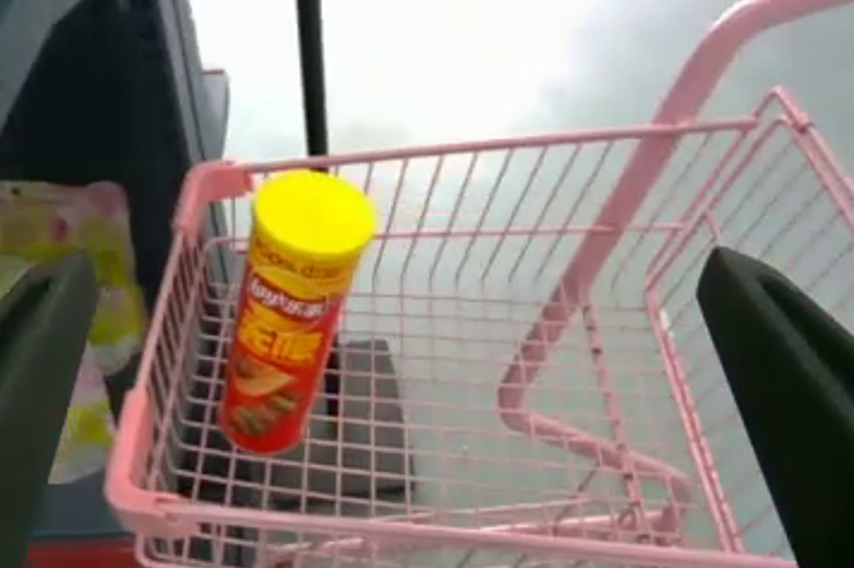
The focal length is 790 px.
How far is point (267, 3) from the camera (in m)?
2.172
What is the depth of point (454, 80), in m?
2.002
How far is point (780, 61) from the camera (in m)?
2.028
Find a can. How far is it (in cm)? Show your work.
Position in the image: (286, 315)
Edge pixels: (238, 304), (340, 320)
Apparent span = √((340 − 238)² + (320 − 304)²) = 103 px
True span ≈ 6.1 cm
Distance from the camera = focal length × true span / apparent span = 790 × 6.1 / 103 = 46.8 cm
